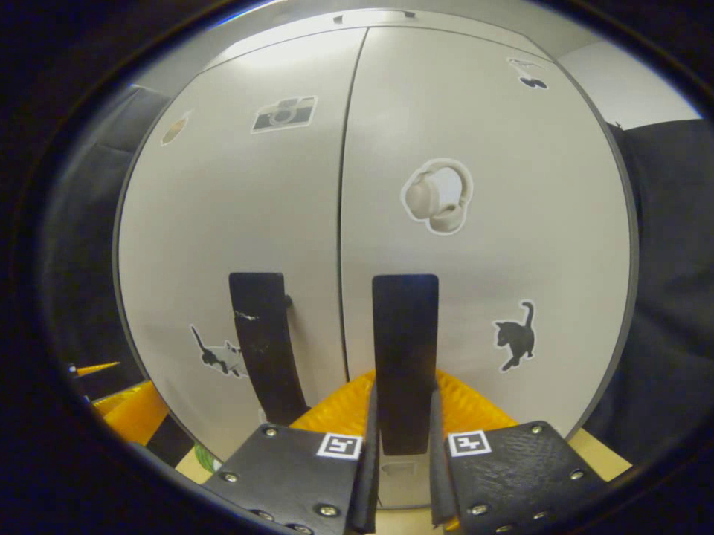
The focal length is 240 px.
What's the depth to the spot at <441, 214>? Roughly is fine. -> 12 cm.
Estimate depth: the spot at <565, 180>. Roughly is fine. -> 11 cm.
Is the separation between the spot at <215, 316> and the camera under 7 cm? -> No.
